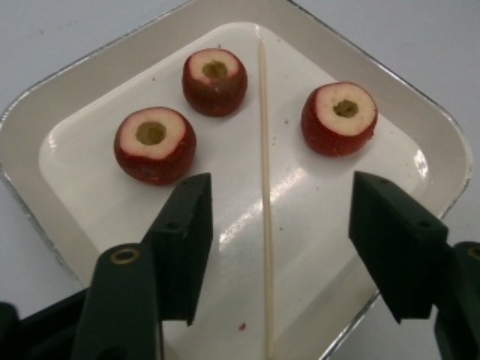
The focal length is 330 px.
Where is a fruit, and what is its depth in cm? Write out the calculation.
Location: (155, 138)
Edges: (114, 145), (195, 145)
Size in pixels = 195 − 114 = 81 px
True size ≈ 3.0 cm
Distance = focal length × true size ÷ size in pixels = 330 × 3.0 ÷ 81 = 12.2 cm
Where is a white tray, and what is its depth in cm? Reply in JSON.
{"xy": [92, 209], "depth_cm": 13.0}
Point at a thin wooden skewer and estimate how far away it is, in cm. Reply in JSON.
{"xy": [261, 44], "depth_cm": 17.3}
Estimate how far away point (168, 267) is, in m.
0.07
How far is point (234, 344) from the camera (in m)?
0.11
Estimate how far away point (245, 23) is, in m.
0.18
